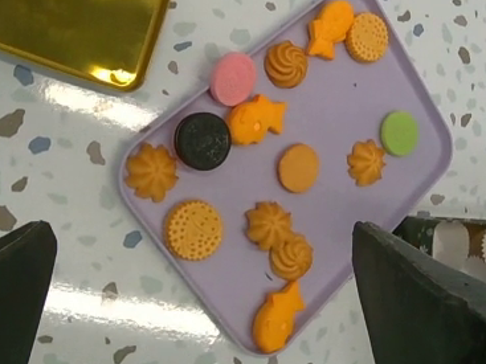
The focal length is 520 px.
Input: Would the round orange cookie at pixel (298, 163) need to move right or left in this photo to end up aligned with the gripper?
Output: Left.
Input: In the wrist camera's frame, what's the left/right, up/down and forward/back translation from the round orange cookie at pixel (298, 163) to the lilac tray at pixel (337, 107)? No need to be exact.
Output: 40mm right, 51mm up, 28mm forward.
